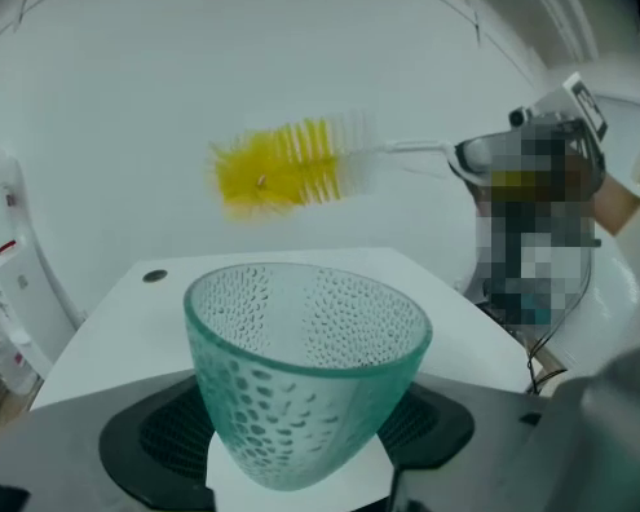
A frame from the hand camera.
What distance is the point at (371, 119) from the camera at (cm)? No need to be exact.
73
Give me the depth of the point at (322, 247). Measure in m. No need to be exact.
0.87
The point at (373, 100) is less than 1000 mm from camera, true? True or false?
True.
